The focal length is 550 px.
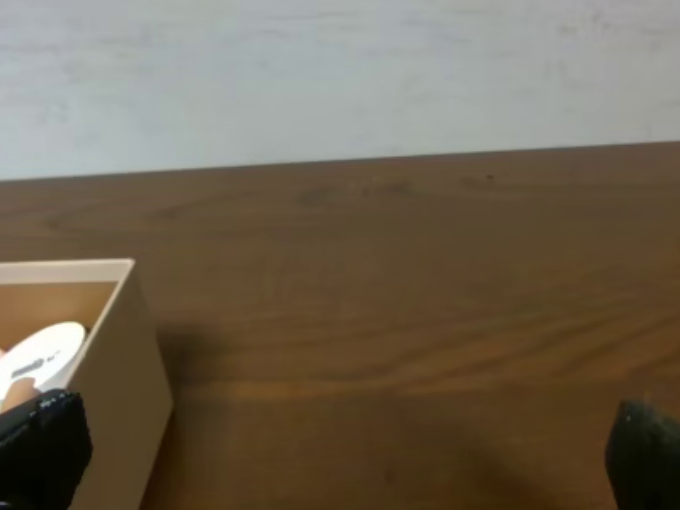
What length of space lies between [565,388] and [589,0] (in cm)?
41.6

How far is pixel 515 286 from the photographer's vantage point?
415 millimetres

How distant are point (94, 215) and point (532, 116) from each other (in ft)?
1.559

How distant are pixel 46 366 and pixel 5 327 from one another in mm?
62

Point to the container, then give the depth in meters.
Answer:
(111,410), 0.237 meters

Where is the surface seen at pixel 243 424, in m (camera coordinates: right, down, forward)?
(-0.055, 0.096, 0.317)

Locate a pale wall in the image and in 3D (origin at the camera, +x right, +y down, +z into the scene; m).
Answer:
(313, 36), at (-0.026, -0.219, 0.546)

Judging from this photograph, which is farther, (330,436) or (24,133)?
(24,133)

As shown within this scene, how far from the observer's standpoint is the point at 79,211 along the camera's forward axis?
0.548 meters

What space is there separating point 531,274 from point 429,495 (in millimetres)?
212

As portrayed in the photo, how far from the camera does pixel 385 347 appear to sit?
36.5 centimetres

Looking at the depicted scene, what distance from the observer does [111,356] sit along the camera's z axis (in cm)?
24.0

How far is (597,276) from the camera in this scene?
42.1 centimetres

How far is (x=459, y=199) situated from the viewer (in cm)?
53.6

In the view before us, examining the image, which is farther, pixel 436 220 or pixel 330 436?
pixel 436 220

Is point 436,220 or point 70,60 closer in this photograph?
point 436,220

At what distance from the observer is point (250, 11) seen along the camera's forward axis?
52.9 centimetres

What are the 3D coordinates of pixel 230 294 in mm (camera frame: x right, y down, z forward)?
(-83, 30, 420)

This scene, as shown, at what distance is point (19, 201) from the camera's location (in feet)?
1.876
